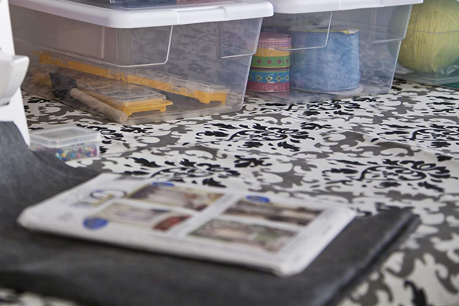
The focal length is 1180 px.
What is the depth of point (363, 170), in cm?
106.2
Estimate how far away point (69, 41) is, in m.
1.270
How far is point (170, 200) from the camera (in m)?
0.924
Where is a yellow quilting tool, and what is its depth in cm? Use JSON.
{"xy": [147, 80], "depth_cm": 122.9}
